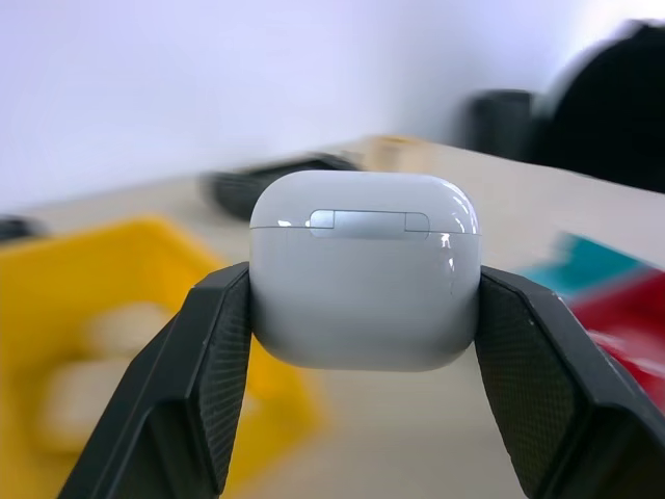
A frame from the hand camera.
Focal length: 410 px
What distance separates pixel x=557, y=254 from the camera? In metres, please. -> 0.433 m
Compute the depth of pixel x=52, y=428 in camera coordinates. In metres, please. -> 0.219 m
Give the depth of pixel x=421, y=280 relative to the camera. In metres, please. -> 0.086 m
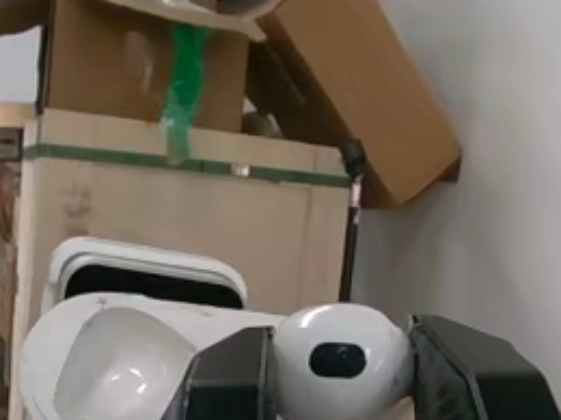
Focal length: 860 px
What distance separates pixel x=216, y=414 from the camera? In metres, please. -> 0.071 m
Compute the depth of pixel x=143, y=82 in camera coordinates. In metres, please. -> 0.997 m
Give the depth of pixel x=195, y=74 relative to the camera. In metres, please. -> 0.954 m
